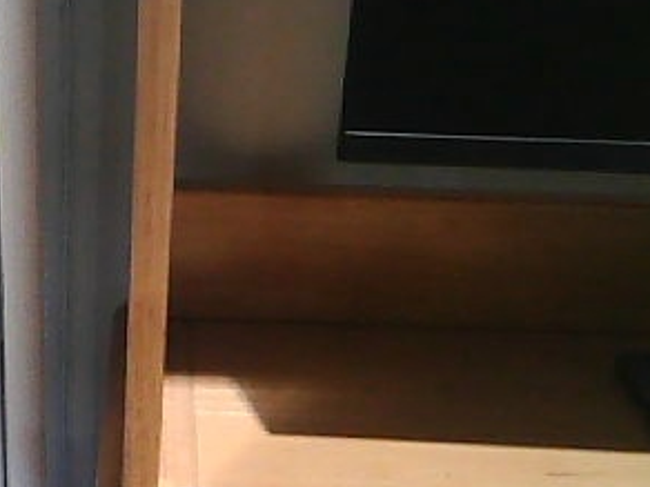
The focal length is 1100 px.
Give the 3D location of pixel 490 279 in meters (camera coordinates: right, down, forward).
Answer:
(0.094, 0.021, 0.660)

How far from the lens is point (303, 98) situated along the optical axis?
0.657 meters

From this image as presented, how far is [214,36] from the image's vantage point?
0.633m

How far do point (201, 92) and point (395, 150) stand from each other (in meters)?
0.229

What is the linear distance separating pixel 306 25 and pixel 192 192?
11.5 centimetres

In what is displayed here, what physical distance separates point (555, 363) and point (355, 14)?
280 mm

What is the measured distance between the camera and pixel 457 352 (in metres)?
0.635

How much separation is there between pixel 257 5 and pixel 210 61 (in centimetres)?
4.1

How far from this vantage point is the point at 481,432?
1.839 feet

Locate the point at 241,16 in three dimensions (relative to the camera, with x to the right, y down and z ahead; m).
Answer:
(-0.048, -0.129, 0.631)

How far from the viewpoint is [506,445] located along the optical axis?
0.551 metres

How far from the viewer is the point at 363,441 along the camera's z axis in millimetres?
540

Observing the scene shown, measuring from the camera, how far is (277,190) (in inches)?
25.11

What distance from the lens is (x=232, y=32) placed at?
634 mm

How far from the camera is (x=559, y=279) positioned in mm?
665

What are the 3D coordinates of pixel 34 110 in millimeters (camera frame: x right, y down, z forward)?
(-145, -67, 540)

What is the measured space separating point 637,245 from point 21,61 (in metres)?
0.364
